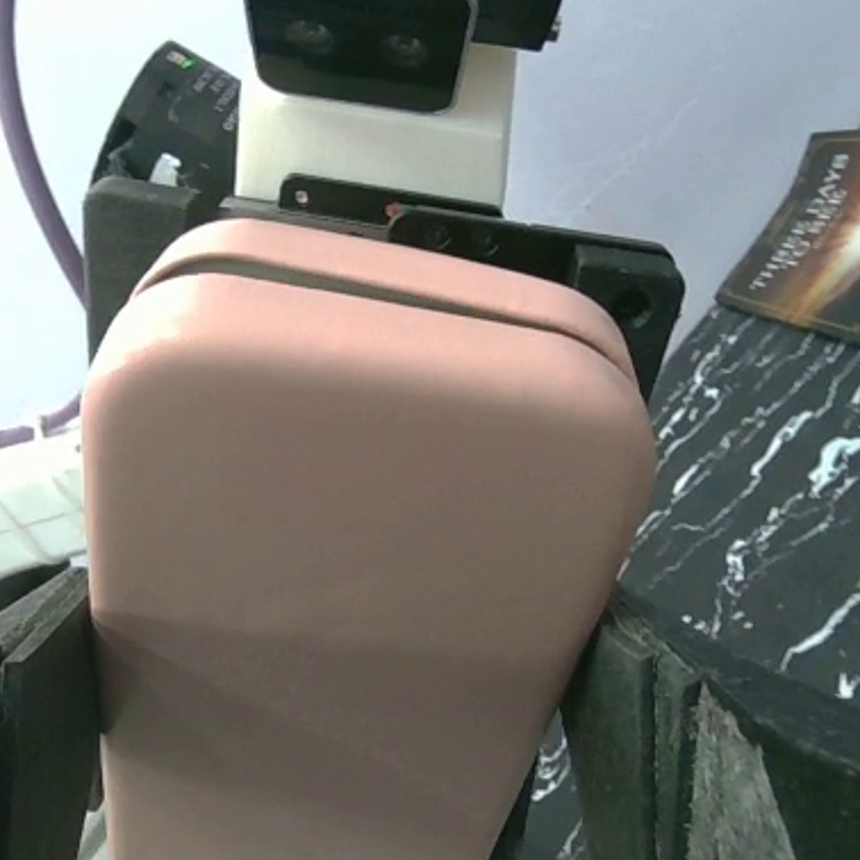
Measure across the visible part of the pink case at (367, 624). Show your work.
True size ≈ 6.6 cm
Opposite edges: (91, 572), (571, 664)
Apparent size = √((571 - 91)² + (664 - 572)²) = 489 px
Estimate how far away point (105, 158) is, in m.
0.26
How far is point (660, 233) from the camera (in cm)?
73.6
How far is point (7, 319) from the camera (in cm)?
77.1
